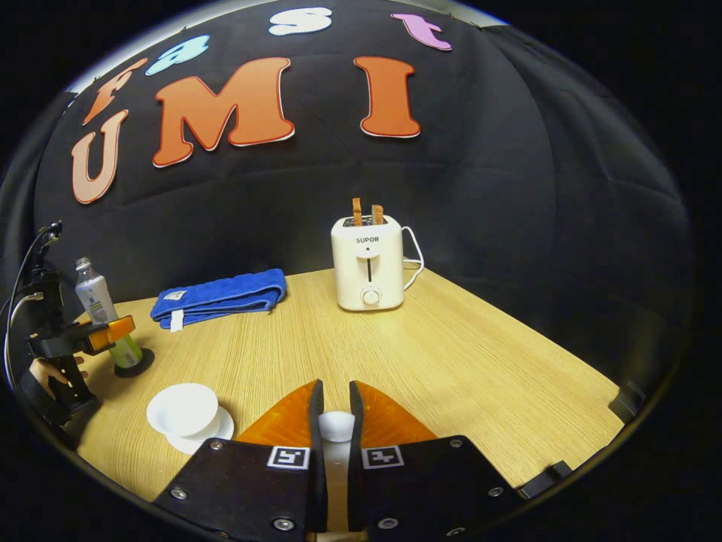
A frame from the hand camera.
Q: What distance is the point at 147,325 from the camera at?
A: It's 38.0 cm away.
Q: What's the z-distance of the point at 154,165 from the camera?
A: About 38.3 cm.
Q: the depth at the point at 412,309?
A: Estimated at 42.6 cm.
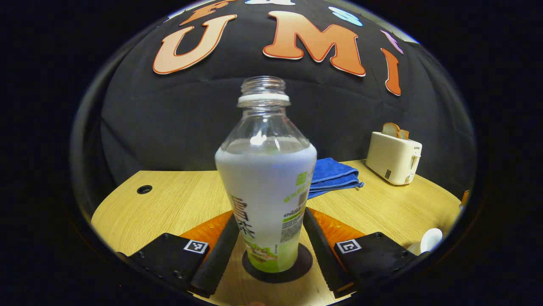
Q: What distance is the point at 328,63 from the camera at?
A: It's 29.9 cm away.
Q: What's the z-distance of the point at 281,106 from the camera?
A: About 8.0 cm.
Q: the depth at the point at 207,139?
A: Estimated at 36.4 cm.
